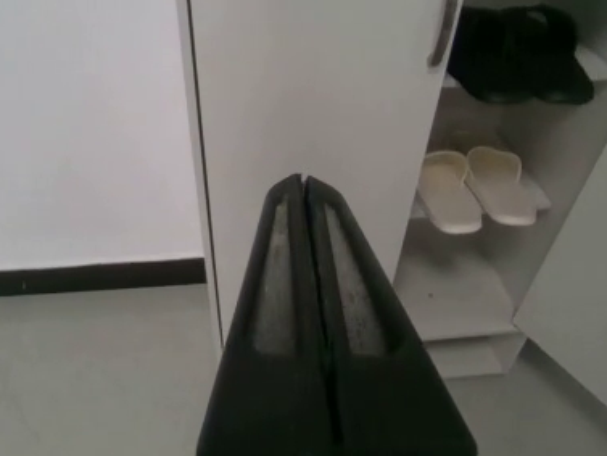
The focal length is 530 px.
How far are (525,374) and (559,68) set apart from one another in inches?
27.39

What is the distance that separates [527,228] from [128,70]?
2.445 feet

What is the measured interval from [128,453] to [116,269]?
0.39m

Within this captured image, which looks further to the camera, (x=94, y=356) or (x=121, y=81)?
(x=94, y=356)

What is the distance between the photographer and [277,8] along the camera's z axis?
51.0 cm

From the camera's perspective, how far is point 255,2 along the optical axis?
501 mm

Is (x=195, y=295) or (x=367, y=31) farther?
(x=195, y=295)

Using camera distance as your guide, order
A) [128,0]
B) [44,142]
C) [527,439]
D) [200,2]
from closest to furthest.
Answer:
[200,2], [128,0], [44,142], [527,439]

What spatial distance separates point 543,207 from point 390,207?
0.31 metres

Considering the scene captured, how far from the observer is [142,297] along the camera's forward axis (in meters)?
1.18

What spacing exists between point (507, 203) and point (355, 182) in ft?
1.04

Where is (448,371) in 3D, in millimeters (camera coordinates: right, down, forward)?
(289, 290, 1102)

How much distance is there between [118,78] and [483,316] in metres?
0.79

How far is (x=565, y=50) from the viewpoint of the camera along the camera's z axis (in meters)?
0.73

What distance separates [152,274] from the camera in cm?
117.3

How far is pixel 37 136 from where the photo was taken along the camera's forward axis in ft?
2.97

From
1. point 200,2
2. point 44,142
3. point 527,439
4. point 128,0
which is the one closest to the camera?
point 200,2

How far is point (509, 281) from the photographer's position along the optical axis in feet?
3.45

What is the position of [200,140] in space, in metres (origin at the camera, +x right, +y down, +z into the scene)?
(-0.118, -0.098, 0.586)

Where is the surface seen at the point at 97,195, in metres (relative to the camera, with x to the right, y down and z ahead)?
(-0.412, -0.064, 1.015)

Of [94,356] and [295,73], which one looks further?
[94,356]

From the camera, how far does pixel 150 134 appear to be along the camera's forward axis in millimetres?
941

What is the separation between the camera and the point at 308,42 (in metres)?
0.54
